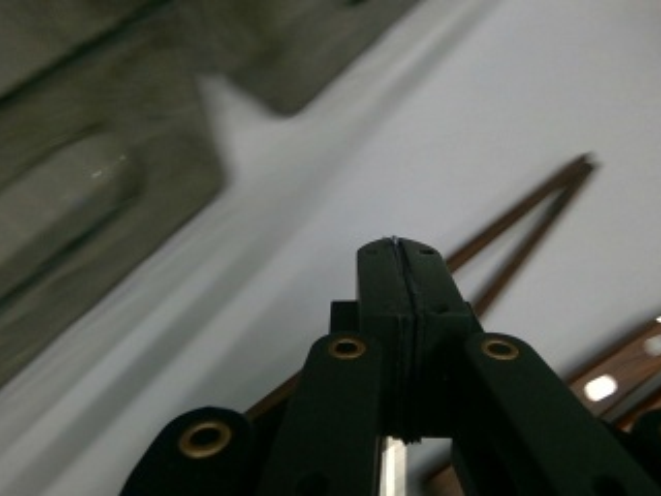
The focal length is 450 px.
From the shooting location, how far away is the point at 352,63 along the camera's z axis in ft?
0.649

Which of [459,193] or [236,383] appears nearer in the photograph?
[236,383]

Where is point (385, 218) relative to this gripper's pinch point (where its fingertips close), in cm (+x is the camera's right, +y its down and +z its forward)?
(0.5, -1.9, 5.4)

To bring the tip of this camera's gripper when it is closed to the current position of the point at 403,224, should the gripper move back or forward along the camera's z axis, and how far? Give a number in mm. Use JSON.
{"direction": "forward", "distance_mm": 53}

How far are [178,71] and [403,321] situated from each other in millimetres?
87

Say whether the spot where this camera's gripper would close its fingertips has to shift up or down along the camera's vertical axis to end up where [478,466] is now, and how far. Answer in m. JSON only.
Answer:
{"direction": "down", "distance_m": 0.023}

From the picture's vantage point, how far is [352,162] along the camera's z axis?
0.177 metres

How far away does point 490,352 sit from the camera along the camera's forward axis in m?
0.065

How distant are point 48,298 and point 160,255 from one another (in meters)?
0.037

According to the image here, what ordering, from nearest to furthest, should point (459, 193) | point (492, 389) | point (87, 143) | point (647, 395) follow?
point (492, 389) → point (87, 143) → point (647, 395) → point (459, 193)

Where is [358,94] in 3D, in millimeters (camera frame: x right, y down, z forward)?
(12, -66, 191)

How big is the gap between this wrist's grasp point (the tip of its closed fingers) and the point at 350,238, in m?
0.052

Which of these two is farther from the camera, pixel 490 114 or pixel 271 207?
pixel 490 114

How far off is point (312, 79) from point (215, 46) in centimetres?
3.9

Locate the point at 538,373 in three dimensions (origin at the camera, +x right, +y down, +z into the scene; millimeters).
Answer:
(28, 17, 59)

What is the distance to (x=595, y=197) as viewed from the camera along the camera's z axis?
17.3cm

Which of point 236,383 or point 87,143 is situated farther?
point 236,383

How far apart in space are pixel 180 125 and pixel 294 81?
0.058 m

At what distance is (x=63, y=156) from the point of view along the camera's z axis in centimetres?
10.3

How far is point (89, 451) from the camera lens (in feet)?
0.433

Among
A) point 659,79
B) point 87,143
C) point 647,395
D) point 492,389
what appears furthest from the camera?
point 659,79

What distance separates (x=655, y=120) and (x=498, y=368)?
19.4cm

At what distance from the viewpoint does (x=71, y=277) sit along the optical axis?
5.17 inches

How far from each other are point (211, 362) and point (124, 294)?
3.8 centimetres

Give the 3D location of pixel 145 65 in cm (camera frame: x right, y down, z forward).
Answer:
(-4.3, -4.2, 10.6)

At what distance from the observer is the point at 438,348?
0.235 ft

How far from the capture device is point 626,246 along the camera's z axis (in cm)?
16.4
